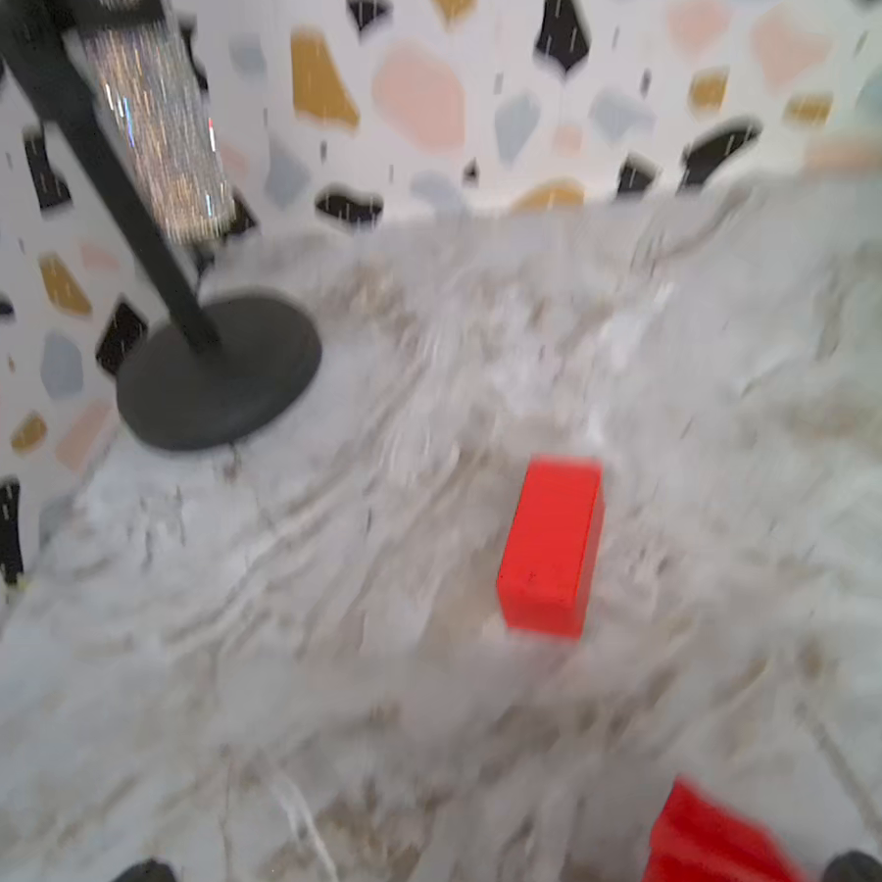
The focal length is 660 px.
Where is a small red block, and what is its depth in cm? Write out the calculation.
Pixel: (546, 573)
Opposite edges: (535, 630), (567, 459)
Apparent span = √((567 − 535)² + (630 − 459)²) = 174 px
Real span ≈ 5.8 cm
Distance from the camera = focal length × real span / apparent span = 660 × 5.8 / 174 = 22.0 cm
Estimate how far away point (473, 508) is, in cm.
27.3
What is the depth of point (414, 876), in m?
0.196
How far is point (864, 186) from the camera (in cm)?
35.4
